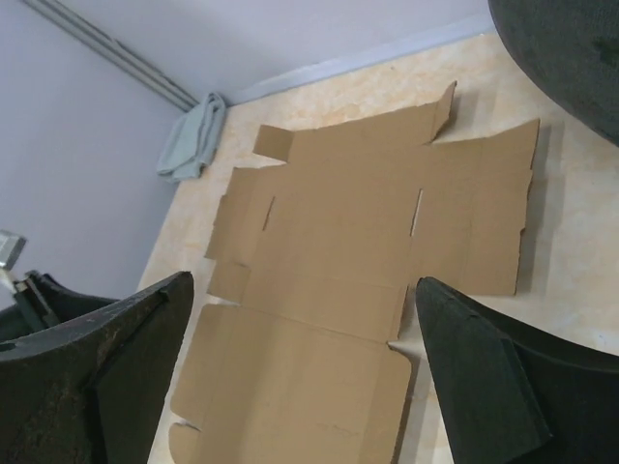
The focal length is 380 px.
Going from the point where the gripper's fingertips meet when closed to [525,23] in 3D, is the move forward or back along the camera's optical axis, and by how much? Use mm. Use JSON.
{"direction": "forward", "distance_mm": 109}

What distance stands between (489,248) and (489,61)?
23.7 centimetres

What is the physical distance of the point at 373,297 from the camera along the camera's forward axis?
0.427 metres

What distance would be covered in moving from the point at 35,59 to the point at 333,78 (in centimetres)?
57.5

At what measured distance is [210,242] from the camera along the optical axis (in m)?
0.689

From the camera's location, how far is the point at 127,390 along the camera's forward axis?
9.8 centimetres

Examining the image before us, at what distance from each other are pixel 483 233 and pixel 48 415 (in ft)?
1.239

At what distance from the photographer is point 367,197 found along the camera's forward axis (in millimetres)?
489

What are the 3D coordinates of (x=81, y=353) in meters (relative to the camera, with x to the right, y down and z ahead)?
(-0.047, 0.025, 0.078)

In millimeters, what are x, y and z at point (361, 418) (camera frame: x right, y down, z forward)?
(53, 186, 383)

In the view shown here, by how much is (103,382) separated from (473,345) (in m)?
0.092

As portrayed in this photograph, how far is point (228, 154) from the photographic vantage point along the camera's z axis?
77.1cm

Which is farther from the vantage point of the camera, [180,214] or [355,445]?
[180,214]

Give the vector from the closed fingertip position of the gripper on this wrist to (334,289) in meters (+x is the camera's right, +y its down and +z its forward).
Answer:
(0.034, 0.047, 0.318)

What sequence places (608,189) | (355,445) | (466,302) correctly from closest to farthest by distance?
(466,302), (608,189), (355,445)

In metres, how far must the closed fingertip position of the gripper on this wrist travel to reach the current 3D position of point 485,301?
0.265

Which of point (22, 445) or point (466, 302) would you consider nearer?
point (22, 445)

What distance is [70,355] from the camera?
7.4cm

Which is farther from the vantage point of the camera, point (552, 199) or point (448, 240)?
point (448, 240)

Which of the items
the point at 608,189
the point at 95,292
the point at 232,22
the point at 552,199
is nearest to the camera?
the point at 608,189

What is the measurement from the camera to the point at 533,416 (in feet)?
0.243

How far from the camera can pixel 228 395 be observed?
1.688 ft

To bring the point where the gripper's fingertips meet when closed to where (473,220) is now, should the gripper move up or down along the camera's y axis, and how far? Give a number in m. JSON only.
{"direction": "up", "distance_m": 0.035}

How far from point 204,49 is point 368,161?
0.451m

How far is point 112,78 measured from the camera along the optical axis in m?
0.816

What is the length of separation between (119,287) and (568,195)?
2.733ft

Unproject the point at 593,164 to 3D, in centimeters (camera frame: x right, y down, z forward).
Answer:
(25.2, -6.2, 33.2)
